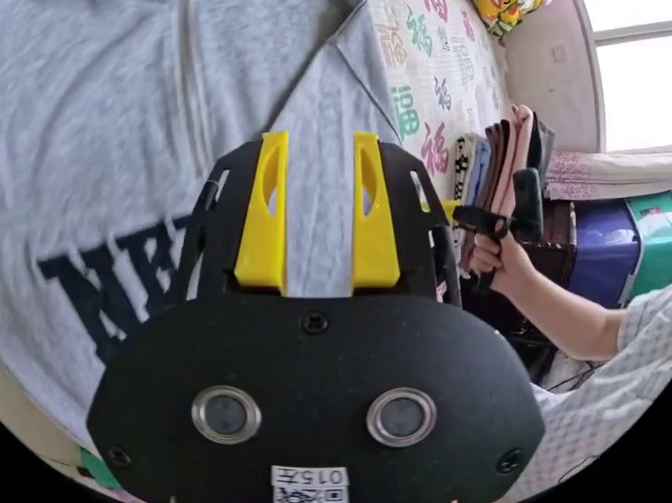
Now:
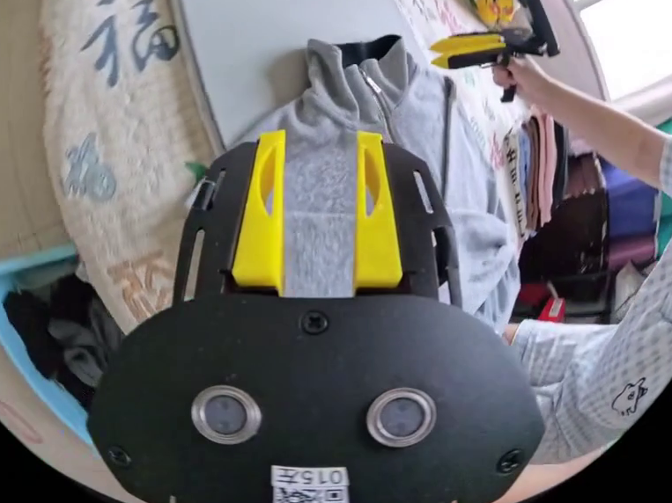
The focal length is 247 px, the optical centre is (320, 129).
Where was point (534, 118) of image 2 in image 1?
[504, 122]
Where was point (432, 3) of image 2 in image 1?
out of view
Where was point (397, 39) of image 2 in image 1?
out of view
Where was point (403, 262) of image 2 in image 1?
on the gripper
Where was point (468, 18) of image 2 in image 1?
out of view
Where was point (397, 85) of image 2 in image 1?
out of view
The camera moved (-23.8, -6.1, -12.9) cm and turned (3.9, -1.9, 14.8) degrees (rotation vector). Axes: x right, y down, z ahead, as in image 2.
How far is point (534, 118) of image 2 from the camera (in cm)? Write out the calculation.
In image 1: (504, 122)
Lens distortion: too large to triangulate
Depth by eye: about 59.5 cm
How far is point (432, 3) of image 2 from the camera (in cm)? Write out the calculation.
In image 1: out of view, so can't triangulate
Depth by eye: about 65.4 cm
